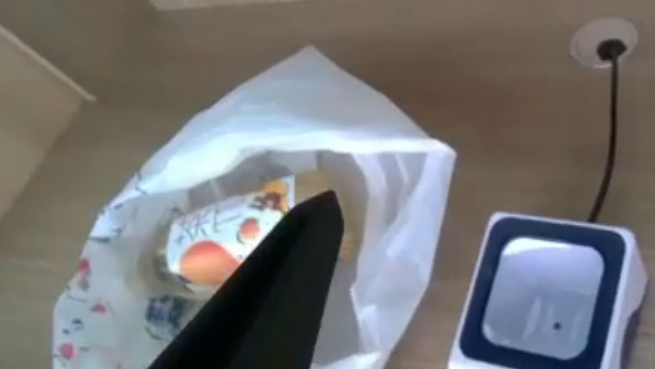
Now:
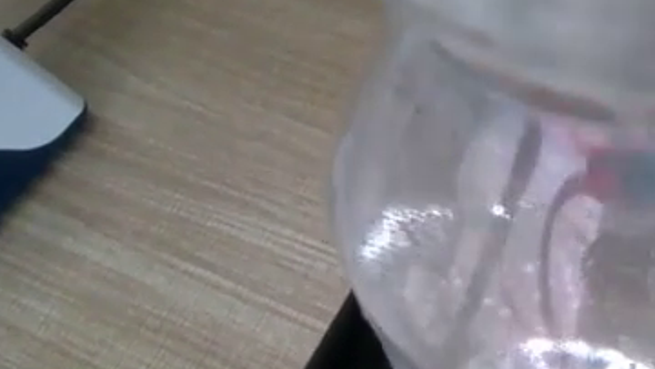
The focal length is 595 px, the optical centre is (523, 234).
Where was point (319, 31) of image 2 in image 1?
out of view
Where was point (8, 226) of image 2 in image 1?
[633, 355]
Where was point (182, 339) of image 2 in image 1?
out of view
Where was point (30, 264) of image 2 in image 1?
out of view
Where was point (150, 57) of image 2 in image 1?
[653, 232]
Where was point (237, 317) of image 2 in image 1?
out of view
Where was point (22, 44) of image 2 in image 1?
hidden
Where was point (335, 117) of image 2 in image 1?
out of view
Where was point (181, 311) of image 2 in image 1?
out of view
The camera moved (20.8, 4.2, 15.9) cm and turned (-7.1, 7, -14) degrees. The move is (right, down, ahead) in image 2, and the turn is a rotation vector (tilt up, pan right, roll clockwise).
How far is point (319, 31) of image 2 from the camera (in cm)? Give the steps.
Match in image 1: out of view, so can't triangulate
Depth by eye ≈ 26.4 cm
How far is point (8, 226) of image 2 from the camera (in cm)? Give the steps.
Match in image 1: (633, 355)
Lens distortion: small
Without the rotation = (633, 355) rotated by (7.1, -7, 14) degrees = (536, 293)
Shift in x = 536 − 8 = 528 px
Pixels from centre = 536 − 523 = 13 px
Depth = (focal length × move right − pixels from centre × move ahead) / shift = (595 × 20.8 − 13 × 15.9) / 528 = (12376 − 206.7) / 528 = 12169.3 / 528 = 23.0 cm
